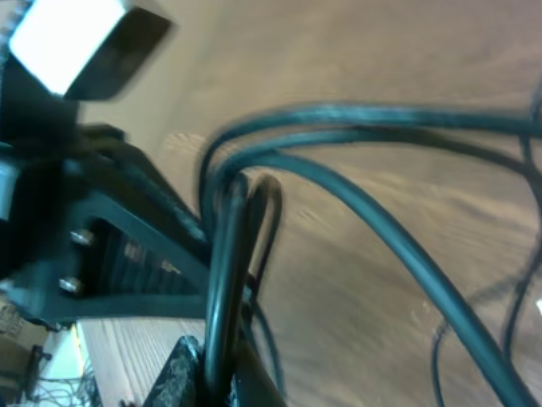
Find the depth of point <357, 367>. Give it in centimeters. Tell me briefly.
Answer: The range from the camera to point <357, 367> is 32.7 centimeters.
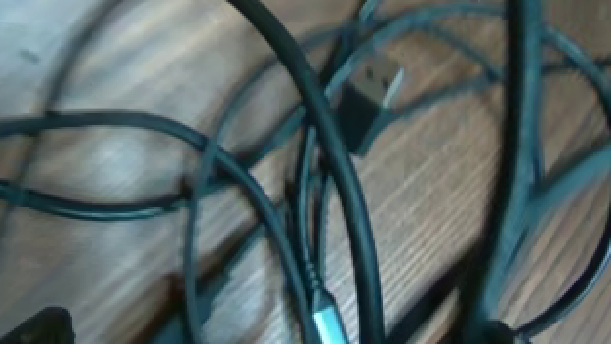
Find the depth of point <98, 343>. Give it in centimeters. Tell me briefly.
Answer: The range from the camera to point <98, 343> is 17.9 centimeters.
